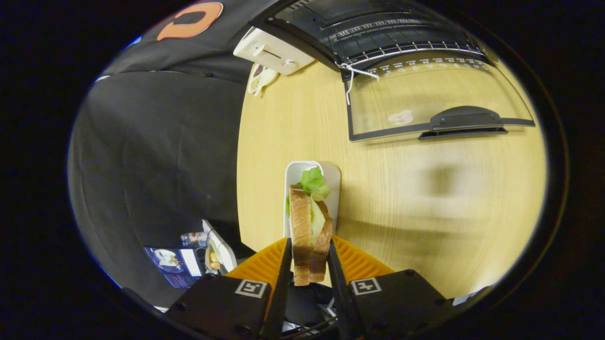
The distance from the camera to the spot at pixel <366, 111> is 0.211 m.
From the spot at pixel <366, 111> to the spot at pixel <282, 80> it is 0.290 m.
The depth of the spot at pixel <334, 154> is 0.252 m.
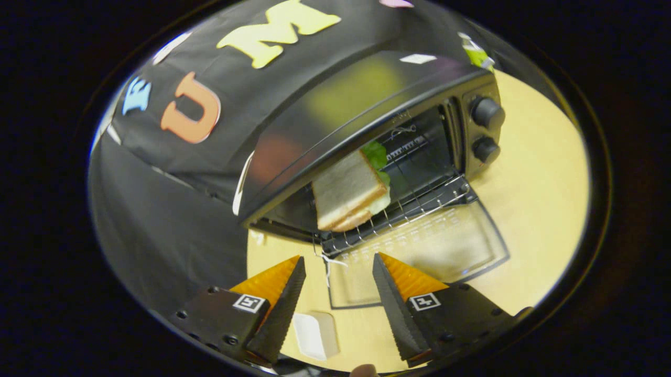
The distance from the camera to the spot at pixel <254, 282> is 0.089 m.
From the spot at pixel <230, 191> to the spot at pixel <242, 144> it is 0.295 m.
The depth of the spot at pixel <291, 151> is 0.160 m.
